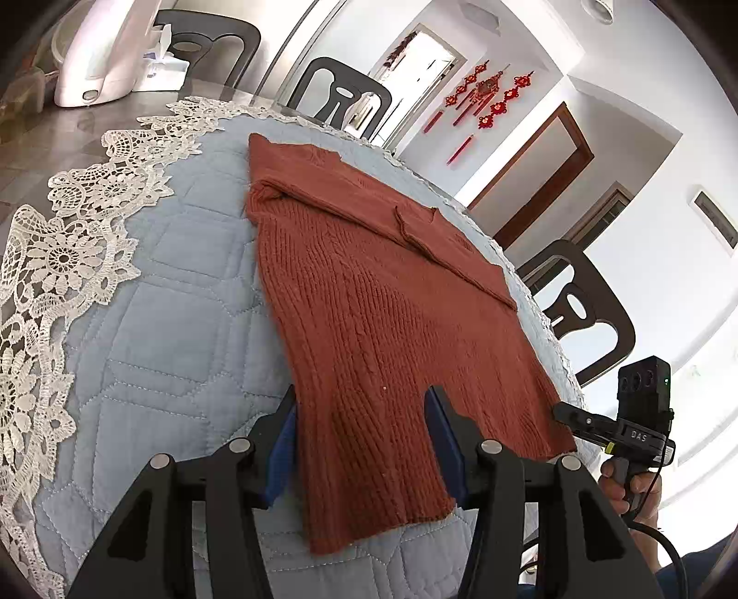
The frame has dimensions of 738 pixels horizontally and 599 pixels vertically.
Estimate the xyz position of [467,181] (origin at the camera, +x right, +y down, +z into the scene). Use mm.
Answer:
(885, -1143, 2142)

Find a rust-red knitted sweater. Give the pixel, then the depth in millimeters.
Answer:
(388, 323), 179 millimeters

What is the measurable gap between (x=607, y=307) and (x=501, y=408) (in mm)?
600

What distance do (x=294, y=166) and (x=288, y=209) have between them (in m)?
0.072

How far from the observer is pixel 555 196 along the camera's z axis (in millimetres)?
2328

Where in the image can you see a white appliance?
[102,51]

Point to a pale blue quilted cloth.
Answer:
(175, 360)

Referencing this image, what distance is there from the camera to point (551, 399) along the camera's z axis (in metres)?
0.239

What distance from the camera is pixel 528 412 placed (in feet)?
0.700

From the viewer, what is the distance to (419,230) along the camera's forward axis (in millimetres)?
306

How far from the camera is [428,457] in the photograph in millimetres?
132

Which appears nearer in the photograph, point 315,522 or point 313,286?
point 315,522

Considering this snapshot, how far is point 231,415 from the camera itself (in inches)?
3.91

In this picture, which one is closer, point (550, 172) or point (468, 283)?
point (468, 283)

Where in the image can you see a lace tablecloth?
(56,258)

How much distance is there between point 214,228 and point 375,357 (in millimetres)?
126

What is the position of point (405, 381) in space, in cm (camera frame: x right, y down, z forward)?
(2.3, 3.8, 15.8)

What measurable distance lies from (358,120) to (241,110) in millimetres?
3939

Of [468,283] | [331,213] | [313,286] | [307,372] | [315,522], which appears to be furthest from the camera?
[468,283]

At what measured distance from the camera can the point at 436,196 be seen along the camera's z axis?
56.6 cm

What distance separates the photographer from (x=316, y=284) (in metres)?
0.162
